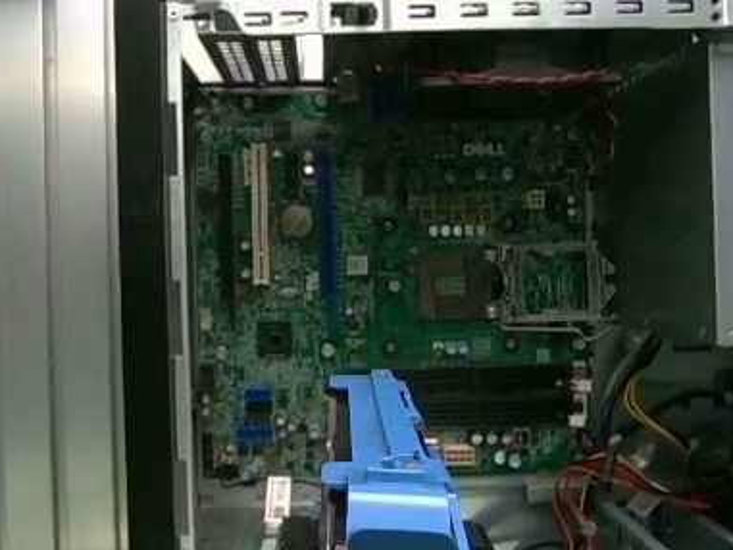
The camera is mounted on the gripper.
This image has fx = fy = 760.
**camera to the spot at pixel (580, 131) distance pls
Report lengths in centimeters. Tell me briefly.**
About 47.8cm.

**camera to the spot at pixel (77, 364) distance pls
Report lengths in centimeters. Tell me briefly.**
About 48.5cm.

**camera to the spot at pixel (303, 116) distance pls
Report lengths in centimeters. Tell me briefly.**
About 47.0cm.

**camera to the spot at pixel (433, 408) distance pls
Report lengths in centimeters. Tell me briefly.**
About 47.2cm.

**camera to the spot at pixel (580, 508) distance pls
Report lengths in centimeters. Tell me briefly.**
About 46.9cm.

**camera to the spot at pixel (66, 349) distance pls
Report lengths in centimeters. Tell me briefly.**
About 48.5cm.

